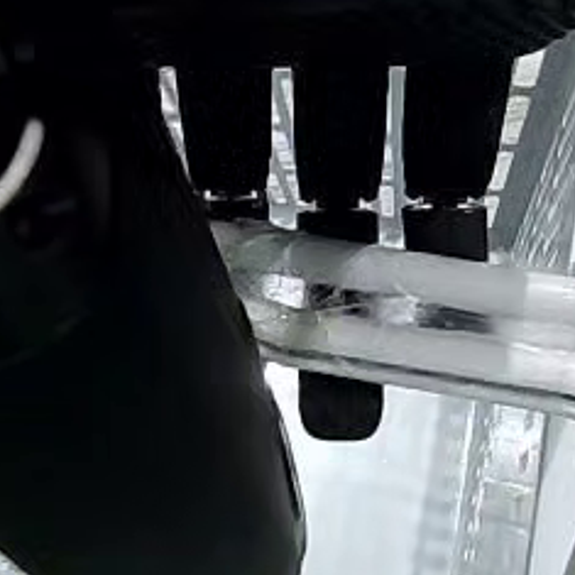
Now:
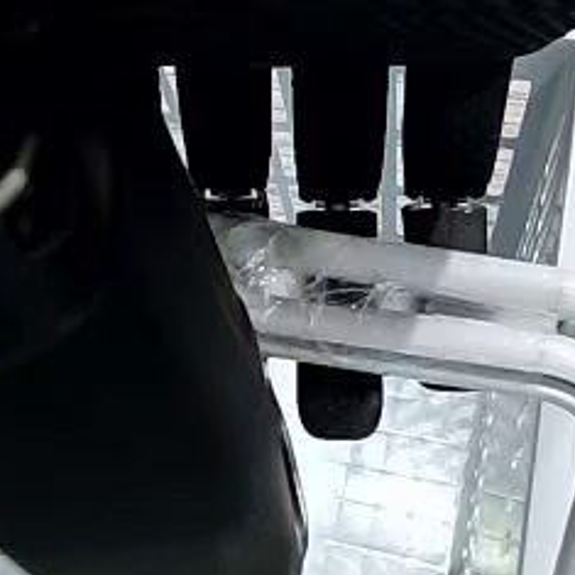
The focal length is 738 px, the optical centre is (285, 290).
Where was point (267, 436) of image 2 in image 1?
on the gripper
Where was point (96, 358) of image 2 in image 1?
on the gripper
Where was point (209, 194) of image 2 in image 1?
on the gripper
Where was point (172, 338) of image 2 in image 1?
on the gripper
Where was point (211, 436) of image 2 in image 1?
on the gripper
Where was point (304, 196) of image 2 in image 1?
on the gripper
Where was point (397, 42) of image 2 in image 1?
on the gripper
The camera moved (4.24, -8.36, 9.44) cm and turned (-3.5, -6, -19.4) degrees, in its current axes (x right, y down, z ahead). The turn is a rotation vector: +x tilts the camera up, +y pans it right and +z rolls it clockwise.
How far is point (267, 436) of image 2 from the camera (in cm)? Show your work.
Same point in image 1: it moves with the camera, so can't triangulate
Estimated depth ~ 8.0 cm
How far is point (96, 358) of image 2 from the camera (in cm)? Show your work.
Same point in image 1: it moves with the camera, so can't triangulate
Estimated depth ~ 6.0 cm
